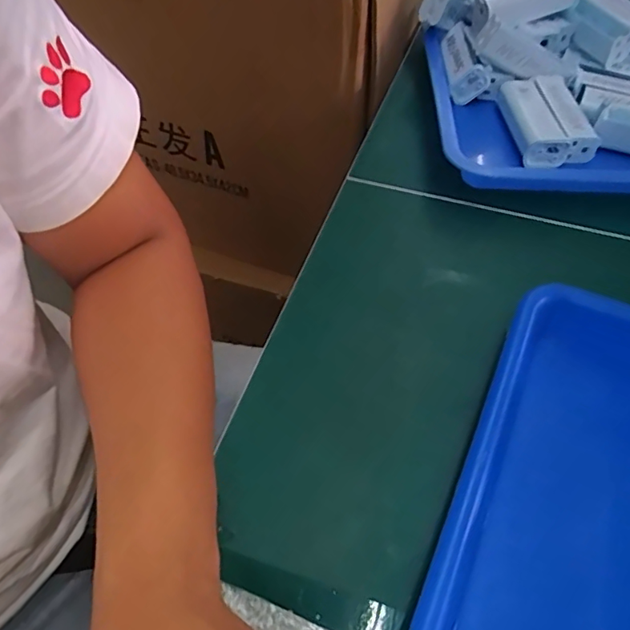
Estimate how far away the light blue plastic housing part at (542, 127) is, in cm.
45.8
